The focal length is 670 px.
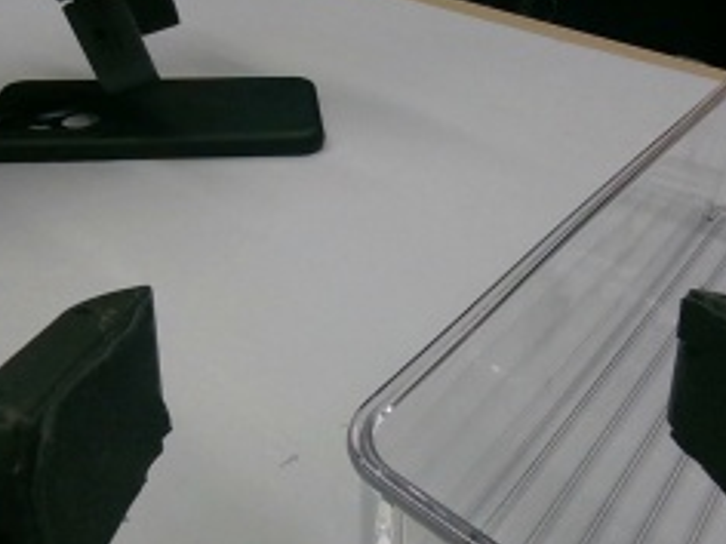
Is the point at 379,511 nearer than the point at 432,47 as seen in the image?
Yes

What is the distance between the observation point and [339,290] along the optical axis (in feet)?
0.784

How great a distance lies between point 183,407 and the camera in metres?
0.193

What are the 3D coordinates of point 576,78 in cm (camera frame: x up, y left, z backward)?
(12.0, -13.3, -41.7)

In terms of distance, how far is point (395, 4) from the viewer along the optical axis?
0.527m

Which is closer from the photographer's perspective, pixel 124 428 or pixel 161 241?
pixel 124 428

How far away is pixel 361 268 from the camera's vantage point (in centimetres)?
25.0

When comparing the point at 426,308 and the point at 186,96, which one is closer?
the point at 426,308

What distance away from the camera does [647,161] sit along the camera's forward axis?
0.167m

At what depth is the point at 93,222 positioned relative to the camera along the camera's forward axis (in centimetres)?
26.7

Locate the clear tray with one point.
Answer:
(604, 388)

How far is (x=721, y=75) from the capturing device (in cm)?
48.7

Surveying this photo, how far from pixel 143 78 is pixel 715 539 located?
260 mm

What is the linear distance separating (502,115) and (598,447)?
227 millimetres

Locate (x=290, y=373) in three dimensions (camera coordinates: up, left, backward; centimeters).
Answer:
(-3.1, 2.2, -20.5)

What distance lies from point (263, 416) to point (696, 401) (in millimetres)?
126

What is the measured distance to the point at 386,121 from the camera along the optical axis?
35.4 cm
